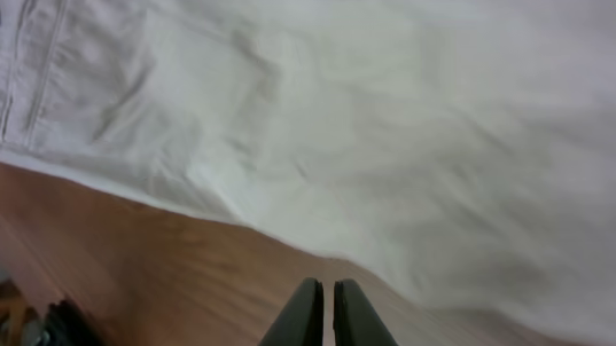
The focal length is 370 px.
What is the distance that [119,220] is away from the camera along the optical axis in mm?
457

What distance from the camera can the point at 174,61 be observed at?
0.390 metres

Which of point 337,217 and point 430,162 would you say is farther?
point 337,217

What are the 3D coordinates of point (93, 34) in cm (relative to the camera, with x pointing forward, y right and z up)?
(45.5, -25.8, 16.7)

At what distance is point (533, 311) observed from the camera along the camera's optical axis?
242 millimetres

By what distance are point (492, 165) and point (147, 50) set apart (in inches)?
14.37

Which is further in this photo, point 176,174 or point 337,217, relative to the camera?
point 176,174

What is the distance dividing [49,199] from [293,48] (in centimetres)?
43.1

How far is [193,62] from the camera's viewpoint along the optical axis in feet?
1.236

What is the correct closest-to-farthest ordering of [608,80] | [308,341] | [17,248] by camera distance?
[308,341], [608,80], [17,248]

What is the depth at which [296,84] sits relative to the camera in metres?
0.319

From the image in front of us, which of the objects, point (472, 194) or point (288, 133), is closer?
point (472, 194)

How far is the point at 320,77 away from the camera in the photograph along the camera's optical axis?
0.307 meters

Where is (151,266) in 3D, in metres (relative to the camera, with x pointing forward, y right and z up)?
(0.434, -0.176, -0.106)

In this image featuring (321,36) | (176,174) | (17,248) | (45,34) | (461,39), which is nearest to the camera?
(461,39)

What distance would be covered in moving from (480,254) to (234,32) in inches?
11.14

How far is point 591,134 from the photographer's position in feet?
0.713

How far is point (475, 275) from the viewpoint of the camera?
25.9 cm

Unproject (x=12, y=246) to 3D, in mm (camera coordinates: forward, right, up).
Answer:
(598, -456, -114)

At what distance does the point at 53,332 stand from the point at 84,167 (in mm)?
218

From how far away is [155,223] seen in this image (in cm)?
42.5

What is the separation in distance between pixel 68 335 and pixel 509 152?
54.2 centimetres

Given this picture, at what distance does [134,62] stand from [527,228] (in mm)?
417
